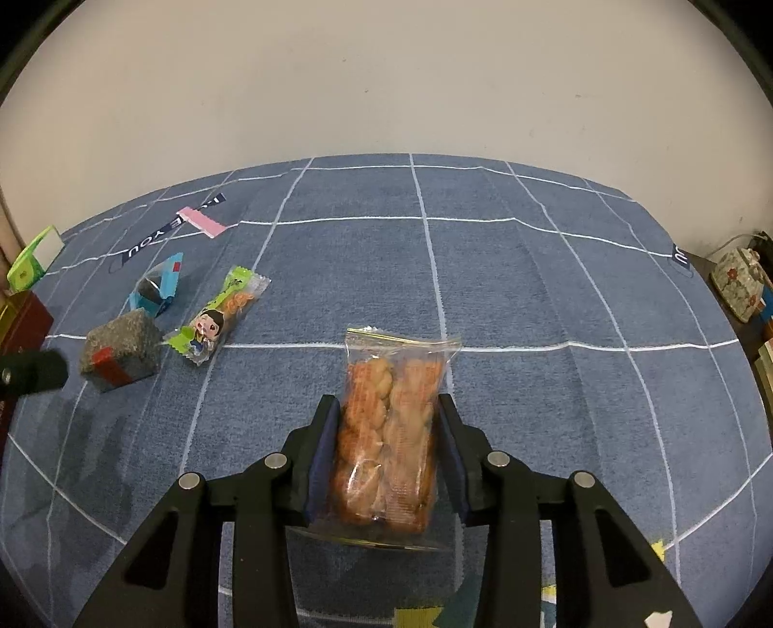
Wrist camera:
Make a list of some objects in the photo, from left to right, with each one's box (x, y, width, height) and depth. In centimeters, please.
blue snack wrapper: [129, 253, 54, 64], 15.7 cm
green snack packet: [164, 266, 107, 99], 13.6 cm

